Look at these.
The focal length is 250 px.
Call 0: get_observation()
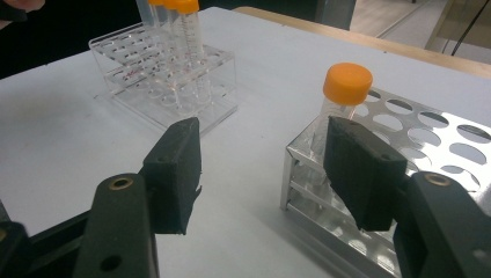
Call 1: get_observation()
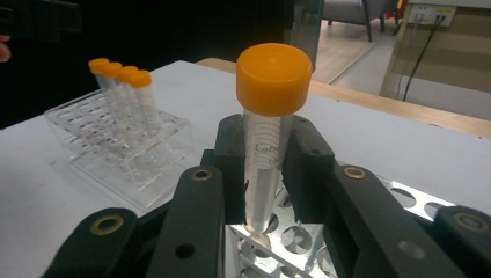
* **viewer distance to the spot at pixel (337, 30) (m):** 3.526
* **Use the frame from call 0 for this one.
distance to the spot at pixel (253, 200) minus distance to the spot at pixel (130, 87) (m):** -0.111
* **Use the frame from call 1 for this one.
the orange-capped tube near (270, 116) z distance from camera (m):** 0.066
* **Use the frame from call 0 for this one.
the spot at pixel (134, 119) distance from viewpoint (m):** 0.297
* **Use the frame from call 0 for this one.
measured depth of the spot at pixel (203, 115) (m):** 0.293
